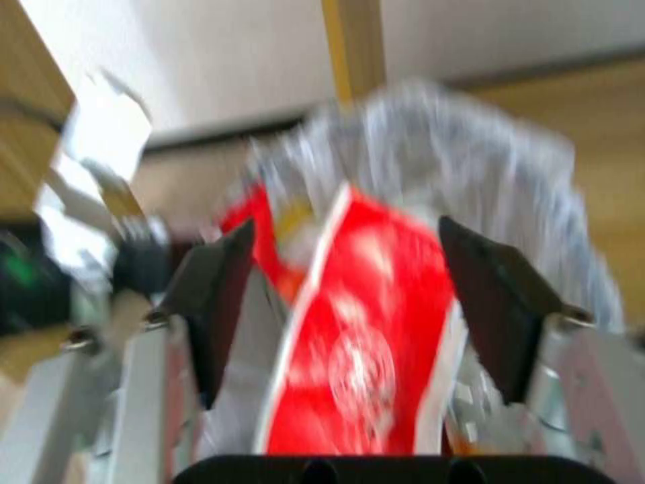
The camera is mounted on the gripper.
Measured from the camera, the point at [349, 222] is 199 millimeters away.
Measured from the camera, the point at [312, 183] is 238 millimeters away.
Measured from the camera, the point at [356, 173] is 234 millimeters away.
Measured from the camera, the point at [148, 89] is 956 millimeters away.
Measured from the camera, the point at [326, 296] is 193 millimeters away.
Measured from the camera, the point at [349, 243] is 196 millimeters away.
